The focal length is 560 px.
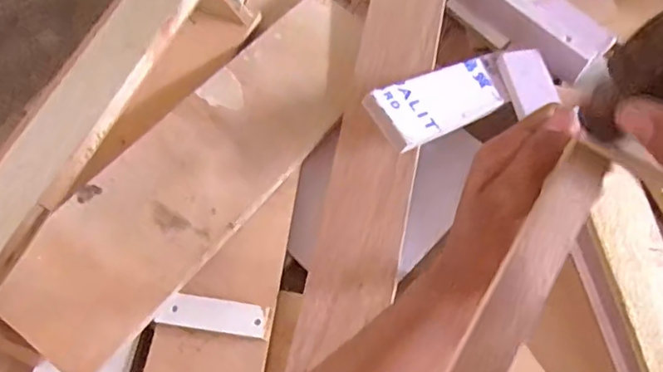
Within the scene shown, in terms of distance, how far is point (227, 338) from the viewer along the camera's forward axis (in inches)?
22.91

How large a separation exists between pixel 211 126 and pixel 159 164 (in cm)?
7.3

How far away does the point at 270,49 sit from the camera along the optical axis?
69.3 centimetres

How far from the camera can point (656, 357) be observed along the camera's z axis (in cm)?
54.2

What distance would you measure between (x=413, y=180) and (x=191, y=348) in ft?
0.983

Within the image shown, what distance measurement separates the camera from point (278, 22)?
718mm

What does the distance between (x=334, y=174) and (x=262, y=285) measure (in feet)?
0.485

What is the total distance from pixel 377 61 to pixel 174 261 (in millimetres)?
340

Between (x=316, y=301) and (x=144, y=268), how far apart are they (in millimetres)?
179

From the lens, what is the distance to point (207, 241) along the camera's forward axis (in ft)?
1.938

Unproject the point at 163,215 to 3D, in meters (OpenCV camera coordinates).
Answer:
(-0.173, 0.030, 0.570)

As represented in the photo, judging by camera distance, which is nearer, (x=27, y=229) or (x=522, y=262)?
(x=522, y=262)

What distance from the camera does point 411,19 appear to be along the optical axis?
697 mm

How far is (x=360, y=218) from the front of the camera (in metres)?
0.613

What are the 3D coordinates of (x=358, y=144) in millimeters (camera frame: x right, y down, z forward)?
(31, -48, 642)

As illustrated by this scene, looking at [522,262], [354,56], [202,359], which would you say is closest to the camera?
[522,262]

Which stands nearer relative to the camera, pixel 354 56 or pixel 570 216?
pixel 570 216

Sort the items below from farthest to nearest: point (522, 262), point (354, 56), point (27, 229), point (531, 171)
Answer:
1. point (354, 56)
2. point (27, 229)
3. point (531, 171)
4. point (522, 262)

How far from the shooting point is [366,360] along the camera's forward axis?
316mm

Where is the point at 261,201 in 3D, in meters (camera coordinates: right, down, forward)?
(-0.079, 0.017, 0.625)

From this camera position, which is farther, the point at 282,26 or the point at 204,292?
the point at 282,26

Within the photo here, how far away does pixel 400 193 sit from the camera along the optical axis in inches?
24.51

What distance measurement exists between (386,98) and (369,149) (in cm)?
7.2
